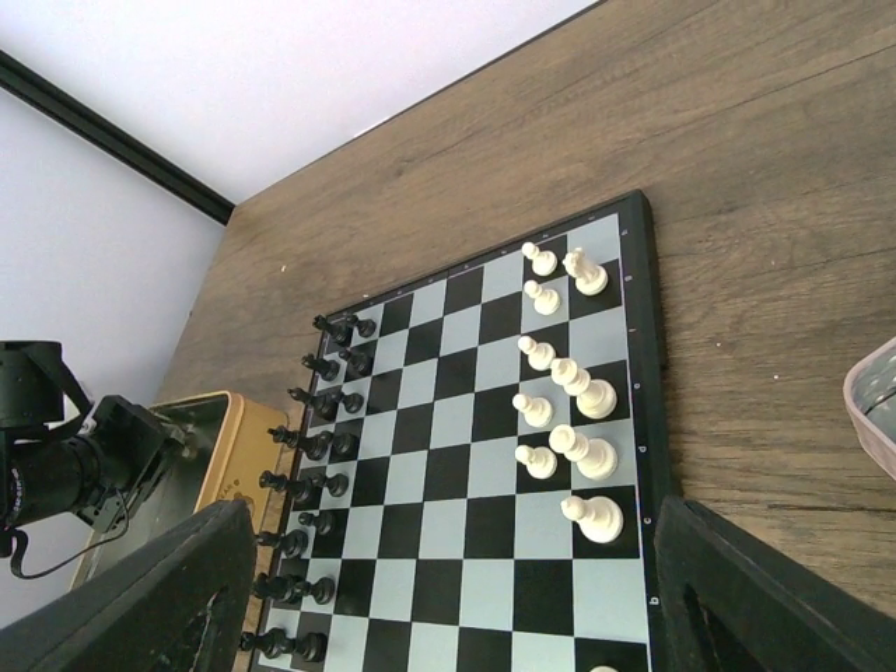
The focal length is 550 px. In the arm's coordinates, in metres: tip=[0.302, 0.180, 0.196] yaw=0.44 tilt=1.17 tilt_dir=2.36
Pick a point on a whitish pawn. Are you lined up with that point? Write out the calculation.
Whitish pawn: pixel (542, 259)
Where the gripper would land, going straight down: (744, 635)
Offset right in the image ≈ -0.051 m
Offset up in the image ≈ 0.202 m
Image right, in the arm's axes = (cos(yaw), sin(yaw)) = (cos(0.44), sin(0.44)) = (0.905, 0.426)
Image up, in the arm's axes = (-sin(yaw), cos(yaw)) = (-0.426, 0.905)
Move = offset right × image right + offset up × image up = -0.051 × (0.905, 0.426) + 0.202 × (-0.426, 0.905) = (-0.132, 0.161) m
New position = tip + move = (0.302, 0.180) + (-0.132, 0.161) = (0.170, 0.341) m
Distance to move = √((-0.132)² + 0.161²) = 0.208 m
Lined up (within 0.02 m)? 0.208 ≥ 0.02, so no
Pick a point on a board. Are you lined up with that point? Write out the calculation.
Board: pixel (462, 570)
Where the gripper would land, going straight down: (744, 635)
Offset right in the image ≈ -0.123 m
Offset up in the image ≈ 0.036 m
Image right, in the arm's axes = (cos(yaw), sin(yaw)) = (cos(0.44), sin(0.44)) = (0.905, 0.426)
Image up, in the arm's axes = (-sin(yaw), cos(yaw)) = (-0.426, 0.905)
Move = offset right × image right + offset up × image up = -0.123 × (0.905, 0.426) + 0.036 × (-0.426, 0.905) = (-0.127, -0.020) m
New position = tip + move = (0.302, 0.180) + (-0.127, -0.020) = (0.175, 0.160) m
Distance to move = √((-0.127)² + (-0.020)²) = 0.129 m
Lined up (within 0.02 m)? 0.129 ≥ 0.02, so no
